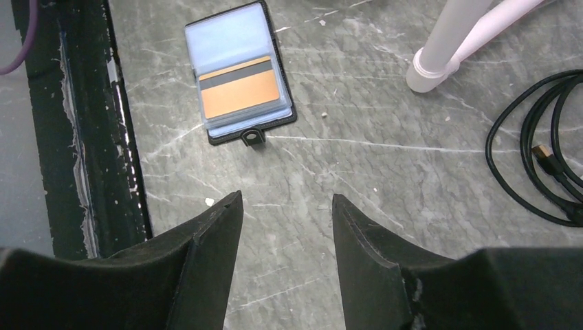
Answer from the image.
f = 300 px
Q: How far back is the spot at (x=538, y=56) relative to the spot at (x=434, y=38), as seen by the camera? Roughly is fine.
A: 74 millimeters
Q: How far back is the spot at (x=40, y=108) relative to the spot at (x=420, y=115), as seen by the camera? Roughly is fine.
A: 53 millimeters
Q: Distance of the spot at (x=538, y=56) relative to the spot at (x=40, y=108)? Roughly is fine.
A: 585 millimeters
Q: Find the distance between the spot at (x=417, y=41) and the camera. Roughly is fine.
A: 331 millimeters
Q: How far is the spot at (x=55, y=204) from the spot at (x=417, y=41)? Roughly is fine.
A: 462 millimeters
